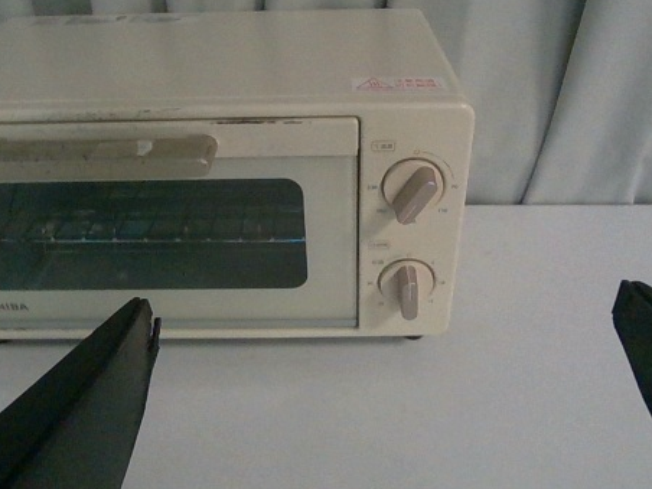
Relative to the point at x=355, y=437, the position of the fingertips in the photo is higher.
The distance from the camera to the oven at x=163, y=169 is 29.2 cm.
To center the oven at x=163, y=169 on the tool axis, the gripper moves 8.5 cm left and 7.5 cm down.
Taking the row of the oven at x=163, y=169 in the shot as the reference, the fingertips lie below it.
